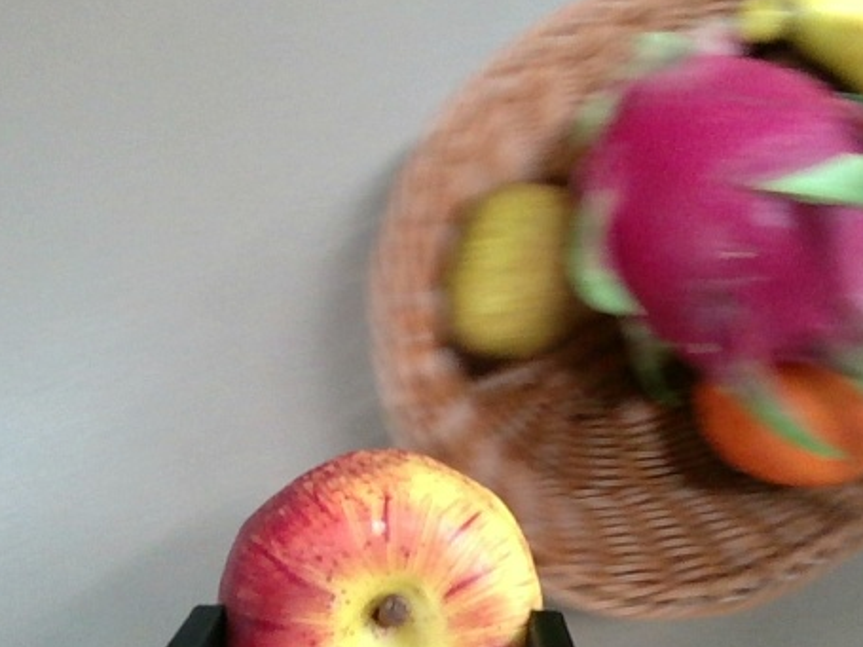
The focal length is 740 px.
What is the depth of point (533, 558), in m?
0.281
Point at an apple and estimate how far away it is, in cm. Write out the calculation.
Position in the image: (382, 587)
Endpoints: (228, 628), (526, 628)
Apparent span = 526 − 228 = 298 px
Actual span ≈ 5.8 cm
Depth = focal length × actual span / apparent span = 740 × 5.8 / 298 = 14.4 cm
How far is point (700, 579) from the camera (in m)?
0.302
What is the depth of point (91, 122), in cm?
30.8
